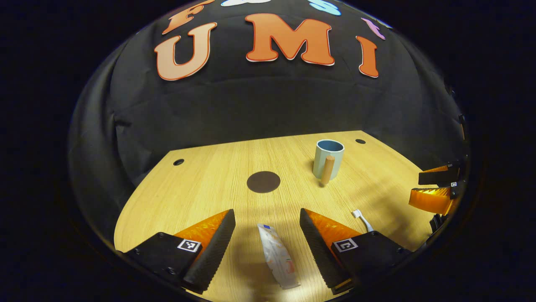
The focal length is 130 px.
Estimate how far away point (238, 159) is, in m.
0.41
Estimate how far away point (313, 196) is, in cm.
26.2
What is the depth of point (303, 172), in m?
0.34
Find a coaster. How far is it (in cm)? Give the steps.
Location: (263, 182)
Opposite edges: (246, 182), (280, 182)
Span in the image = 280 - 246 = 34 px
Real span ≈ 8.2 cm
Distance = focal length × real span / span in the image = 130 × 8.2 / 34 = 31.4 cm
